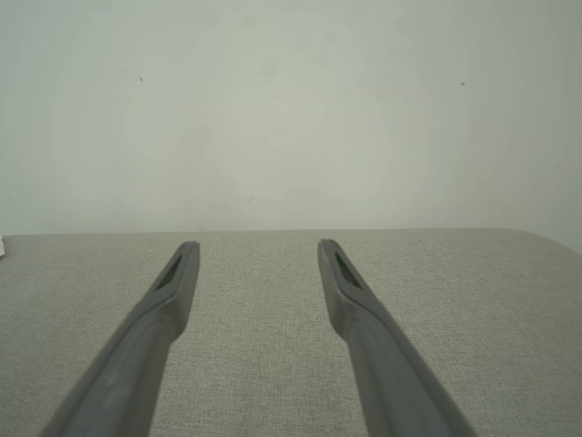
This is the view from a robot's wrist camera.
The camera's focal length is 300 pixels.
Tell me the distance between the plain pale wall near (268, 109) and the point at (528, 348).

50.1 cm

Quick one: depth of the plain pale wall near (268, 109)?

56.3 cm

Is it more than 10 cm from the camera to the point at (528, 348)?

yes

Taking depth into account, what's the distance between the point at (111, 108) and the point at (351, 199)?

51.0 cm

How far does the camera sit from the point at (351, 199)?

61.1 cm

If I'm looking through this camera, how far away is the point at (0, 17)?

53.2 cm

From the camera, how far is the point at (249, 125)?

57.5 cm

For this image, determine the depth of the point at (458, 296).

30.6 cm

